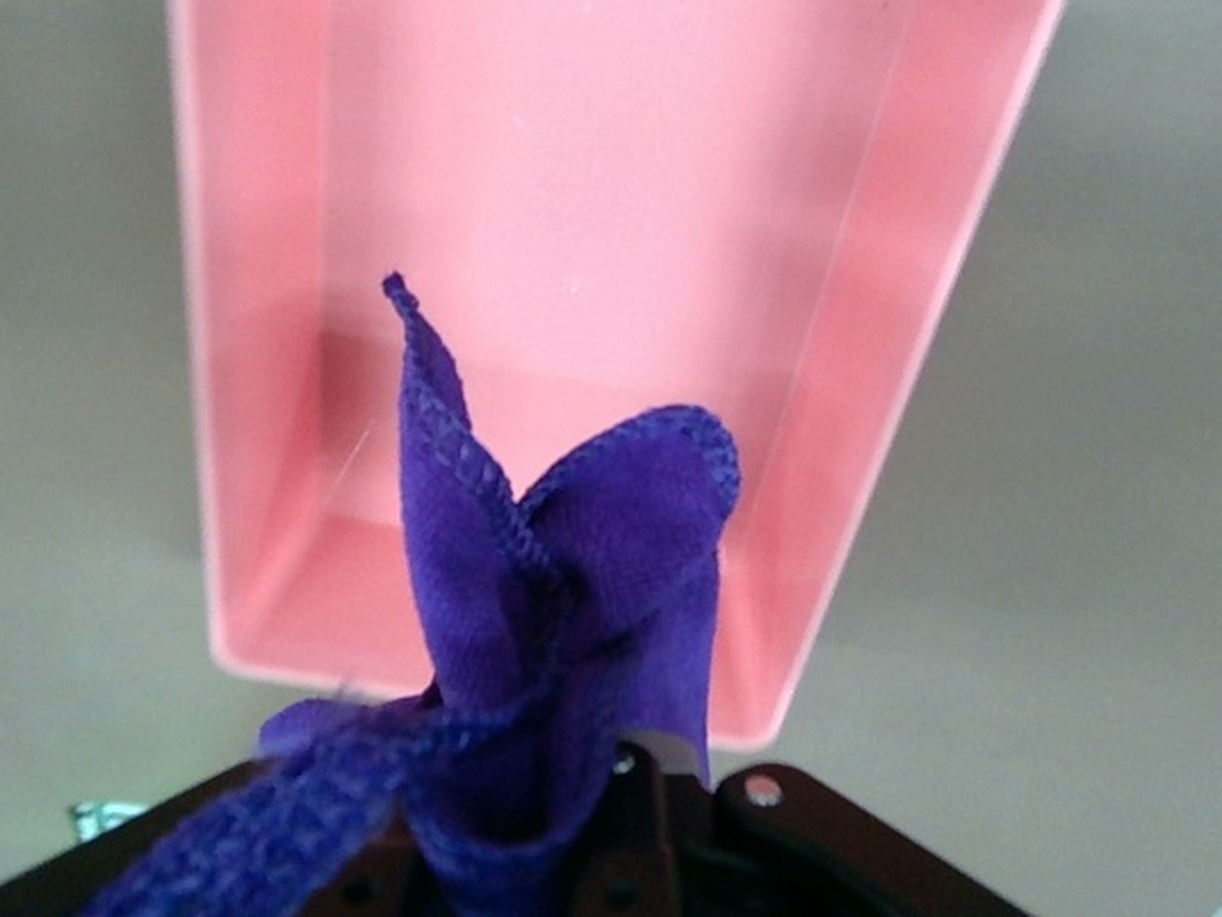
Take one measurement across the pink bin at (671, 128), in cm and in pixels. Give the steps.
Real span ≈ 24.2 cm
Opposite edges: (185, 227), (928, 335)
Apparent span = √((928 − 185)² + (335 − 227)²) = 751 px
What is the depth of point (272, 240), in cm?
33.5
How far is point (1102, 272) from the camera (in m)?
0.379
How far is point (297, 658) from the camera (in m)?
0.385
